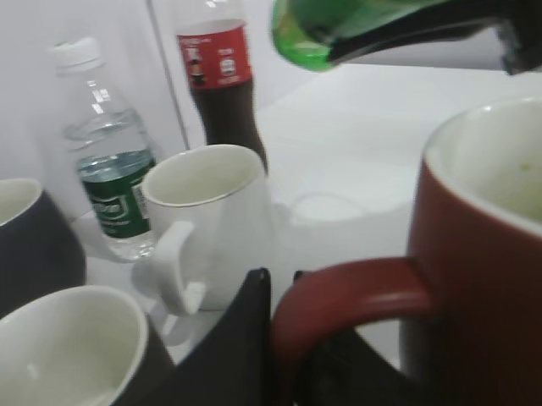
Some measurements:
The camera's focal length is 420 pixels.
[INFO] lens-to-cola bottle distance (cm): 35.7
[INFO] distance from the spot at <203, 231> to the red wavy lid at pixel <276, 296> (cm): Can't see any red wavy lid
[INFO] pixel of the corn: Corn not found
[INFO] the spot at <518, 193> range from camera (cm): 10.4
